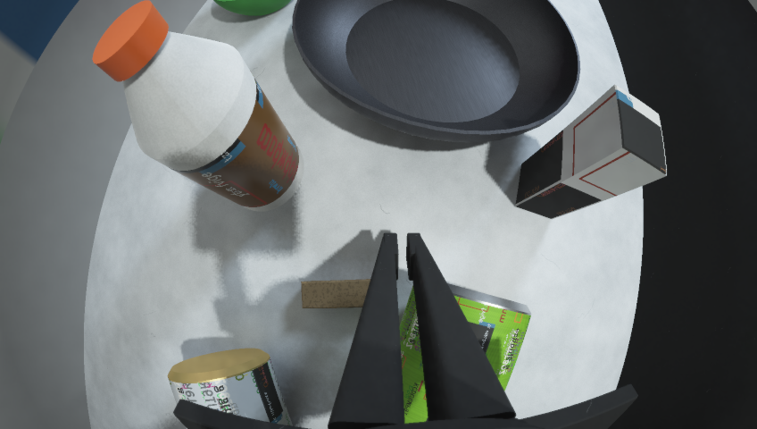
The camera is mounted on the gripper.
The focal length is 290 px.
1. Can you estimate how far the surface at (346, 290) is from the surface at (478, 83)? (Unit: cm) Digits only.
19.9
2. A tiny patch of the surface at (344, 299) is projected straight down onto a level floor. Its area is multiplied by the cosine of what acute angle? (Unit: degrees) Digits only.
0
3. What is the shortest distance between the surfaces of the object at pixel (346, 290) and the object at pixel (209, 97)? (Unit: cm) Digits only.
6.0
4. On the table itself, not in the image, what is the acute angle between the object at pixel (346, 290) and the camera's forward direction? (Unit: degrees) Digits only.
89
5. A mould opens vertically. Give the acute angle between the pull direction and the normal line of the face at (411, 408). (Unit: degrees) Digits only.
34
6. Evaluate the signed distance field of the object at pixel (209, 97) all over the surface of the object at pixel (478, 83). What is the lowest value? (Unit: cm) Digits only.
3.4
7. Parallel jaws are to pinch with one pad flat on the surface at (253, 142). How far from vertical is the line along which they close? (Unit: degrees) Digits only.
90
